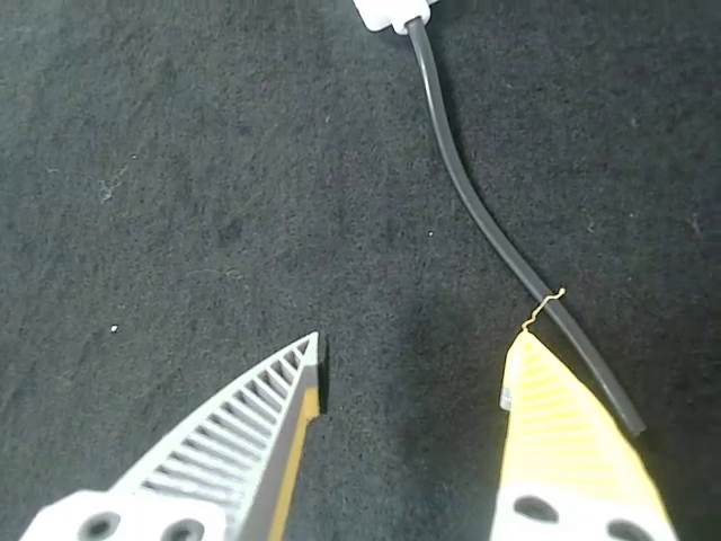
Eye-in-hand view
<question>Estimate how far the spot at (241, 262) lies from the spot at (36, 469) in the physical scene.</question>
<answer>I'd say 10.7cm.</answer>
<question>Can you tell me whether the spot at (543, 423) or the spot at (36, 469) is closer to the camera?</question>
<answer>The spot at (543, 423) is nearer the lens.</answer>
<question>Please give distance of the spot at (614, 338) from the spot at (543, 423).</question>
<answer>Straight line: 5.2cm.</answer>
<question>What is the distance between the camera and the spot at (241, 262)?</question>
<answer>It's about 17.6cm away.</answer>
